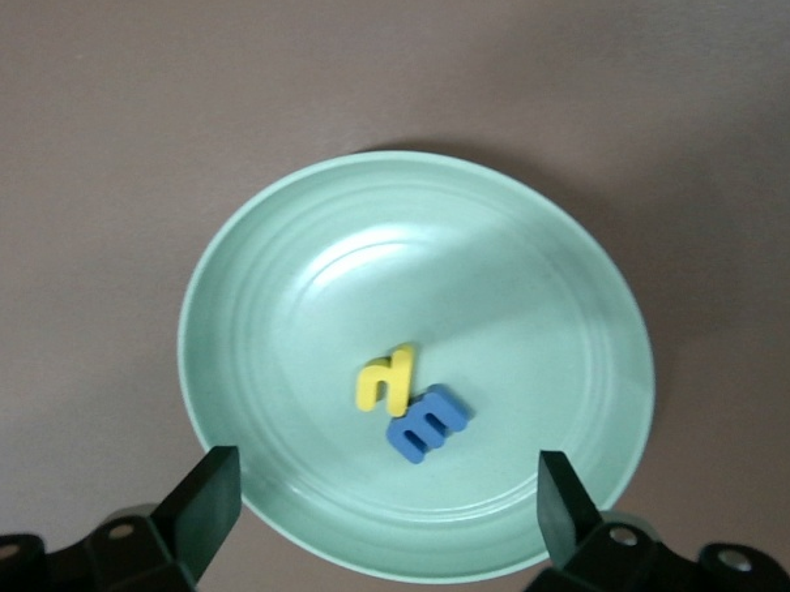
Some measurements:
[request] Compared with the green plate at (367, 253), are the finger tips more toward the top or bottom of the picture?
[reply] The finger tips are nearer the bottom of the picture than the green plate at (367, 253).
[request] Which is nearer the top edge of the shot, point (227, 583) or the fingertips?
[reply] The fingertips are nearer the top of the shot than point (227, 583).
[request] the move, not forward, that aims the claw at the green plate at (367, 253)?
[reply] Correction is 13 millimeters left and 71 millimeters up.
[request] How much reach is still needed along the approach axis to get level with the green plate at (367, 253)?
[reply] 60 millimeters from the fingertips.
